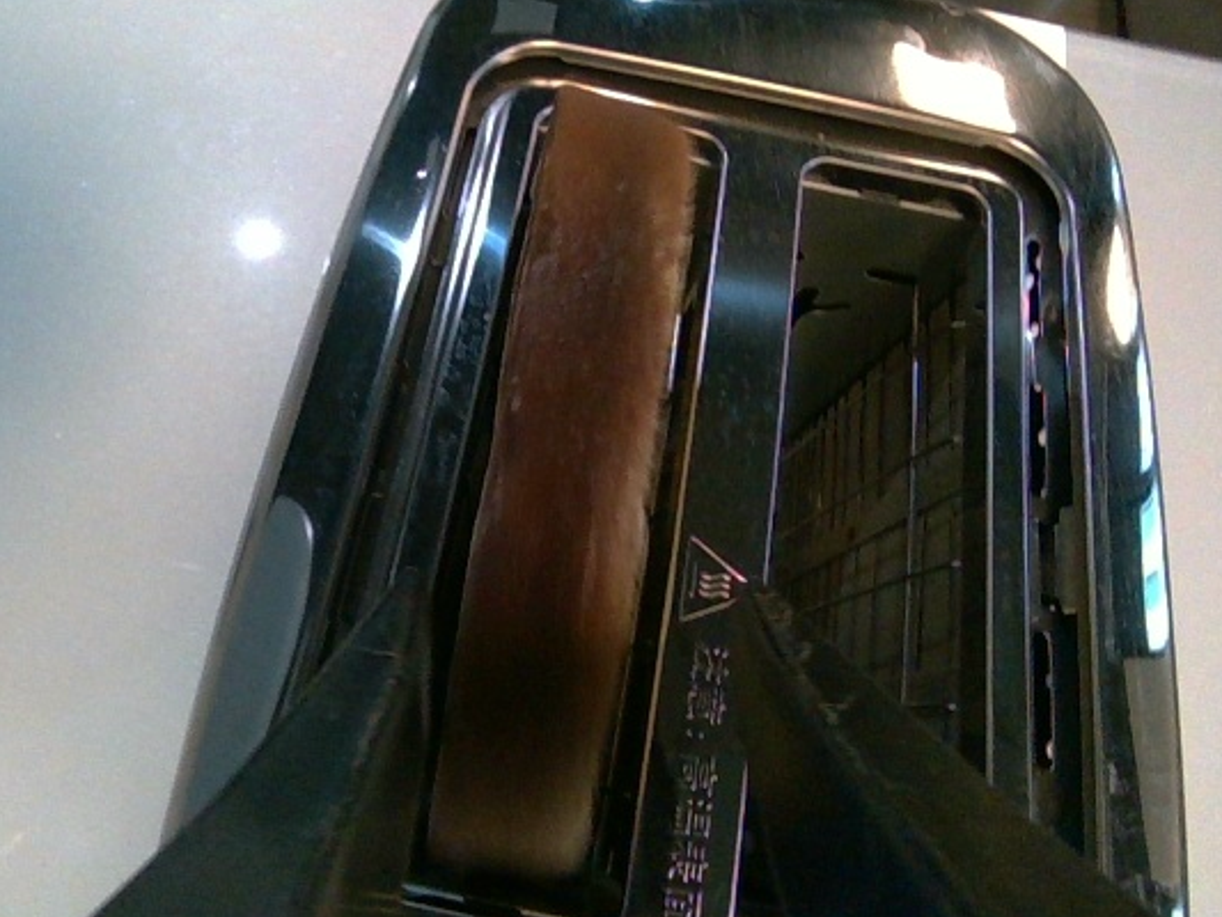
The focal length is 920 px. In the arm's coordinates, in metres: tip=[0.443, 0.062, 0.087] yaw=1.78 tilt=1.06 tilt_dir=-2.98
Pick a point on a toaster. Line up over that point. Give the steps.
Toaster: at (964, 677)
Where the gripper would land: (540, 686)
Gap right in the image ≈ 0.073 m
Gap up in the image ≈ 0.006 m
Image right, in the arm's axes = (cos(yaw), sin(yaw)) = (cos(1.78), sin(1.78)) = (-0.208, 0.978)
Image up, in the arm's axes = (-sin(yaw), cos(yaw)) = (-0.978, -0.208)
Move = gap right × image right + gap up × image up = 0.073 × (-0.208, 0.978) + 0.006 × (-0.978, -0.208) = (-0.021, 0.070) m
Goal = tip + move = (0.443, 0.062) + (-0.021, 0.070) = (0.422, 0.132) m
Length of the move = √((-0.021)² + 0.070²) = 0.073 m
Lined up to begin with (within 0.02 m)? 0.073 ≥ 0.02, so no
